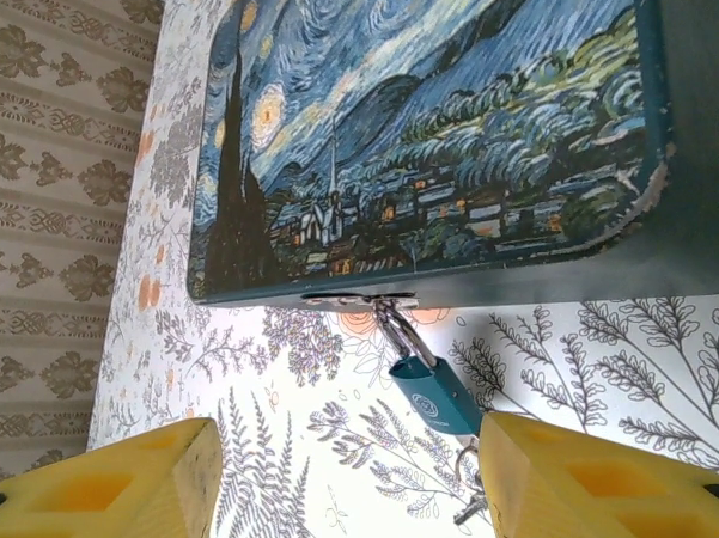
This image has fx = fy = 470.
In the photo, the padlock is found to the right of the gripper.
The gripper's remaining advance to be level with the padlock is 4.3 cm.
